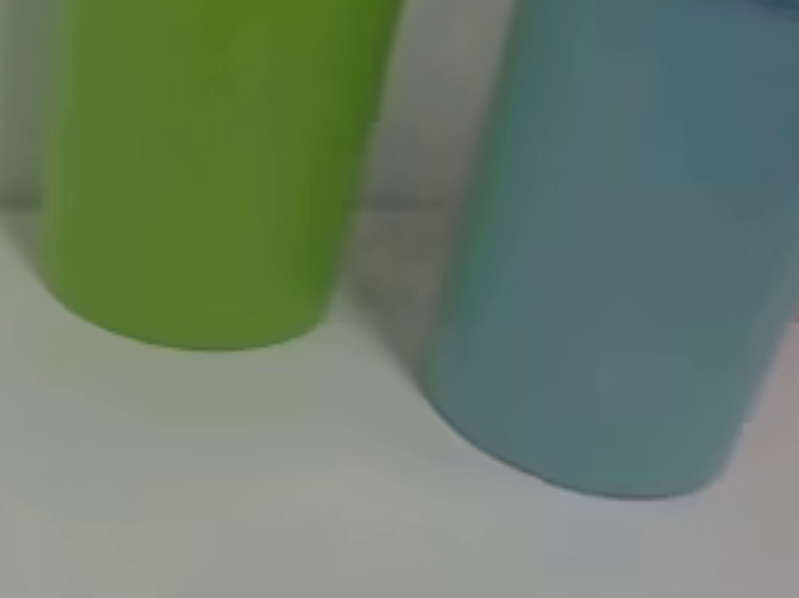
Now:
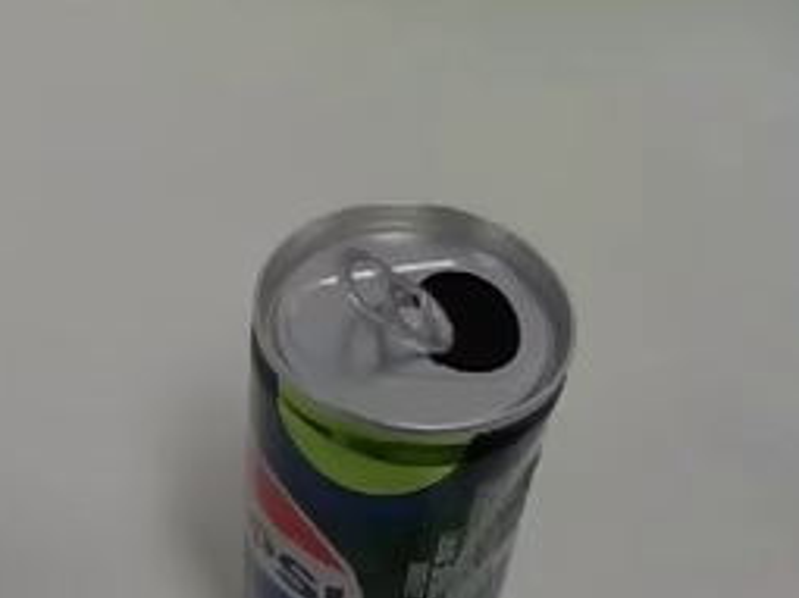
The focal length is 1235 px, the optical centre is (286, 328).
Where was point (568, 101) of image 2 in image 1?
[191, 546]
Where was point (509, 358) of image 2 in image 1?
out of view
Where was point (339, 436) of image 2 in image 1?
out of view
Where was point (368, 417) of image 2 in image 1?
out of view
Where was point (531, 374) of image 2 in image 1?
out of view
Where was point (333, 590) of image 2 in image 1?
out of view
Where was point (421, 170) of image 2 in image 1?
out of view
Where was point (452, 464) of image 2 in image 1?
out of view
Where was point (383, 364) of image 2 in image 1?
out of view
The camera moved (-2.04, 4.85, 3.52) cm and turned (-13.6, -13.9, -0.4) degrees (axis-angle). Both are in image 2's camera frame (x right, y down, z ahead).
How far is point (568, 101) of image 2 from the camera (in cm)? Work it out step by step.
In image 1: (191, 546)
Lens distortion: small
Corrected for the turn = (191, 546) rotated by (13.6, 13.9, 0.4) degrees = (493, 250)
Parallax in y = 250 - 101 = 149 px
Pixels from centre = 250 - 328 = -78 px
Depth = (focal length * move down - pixels from centre * move ahead) / parallax = (1235 * 4.85 - (-78) * 3.52) / 149 = (5989.75 - (-274.56)) / 149 = 6264.31 / 149 = 42.0 cm
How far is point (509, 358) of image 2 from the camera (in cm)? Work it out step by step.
In image 1: out of view, so can't triangulate
Depth by eye ≈ 19.7 cm
